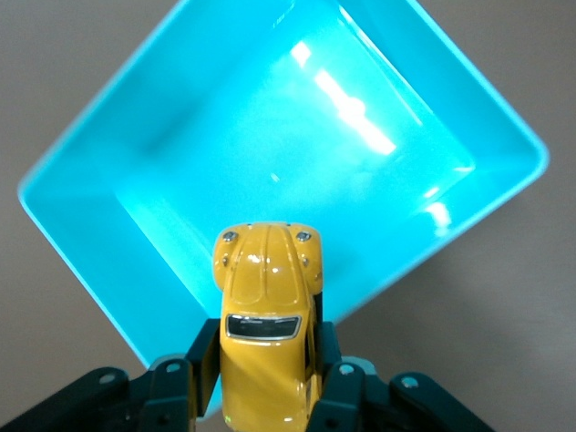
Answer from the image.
What's the depth to the surface at 77,263? Measure in centimeters.

29.5

Could you estimate how far the surface at 416,175 is from the camera? Measure in centimeters.

31.8

Checking: how far is the surface at 360,310 from my camera right now? Measure in centimeters.

34.0

